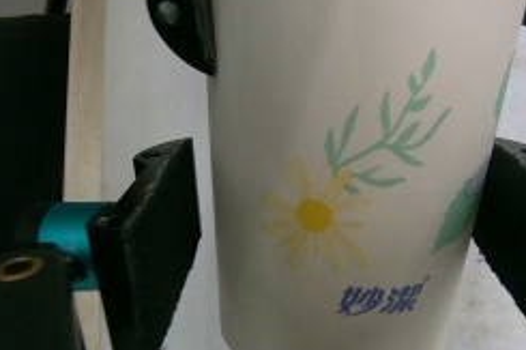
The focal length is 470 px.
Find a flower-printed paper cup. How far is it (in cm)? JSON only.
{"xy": [370, 22], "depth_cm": 5.8}
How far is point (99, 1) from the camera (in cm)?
21.0
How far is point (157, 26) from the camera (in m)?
0.076
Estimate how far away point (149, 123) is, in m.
0.194
